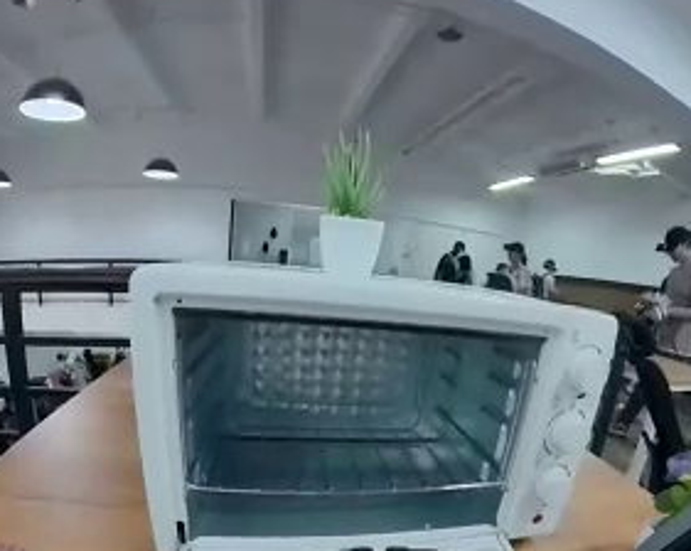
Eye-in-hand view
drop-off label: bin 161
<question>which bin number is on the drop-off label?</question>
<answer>bin 161</answer>
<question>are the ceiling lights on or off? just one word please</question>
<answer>on</answer>
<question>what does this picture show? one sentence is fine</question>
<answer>a white countertop oven with a small potted plant on top, sitting on a wooden table in a big indoor room.</answer>
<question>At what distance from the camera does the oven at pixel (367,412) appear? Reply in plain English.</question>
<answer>Close to 535mm.</answer>
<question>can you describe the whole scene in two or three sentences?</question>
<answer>a white toaster oven with knobs down its right side sits on a wooden table, and a spiky green plant in a white pot stands on top of it. several people are in the background on the right. the room has white walls, dome lamps hanging on the left and bright tube lights on the right.</answer>
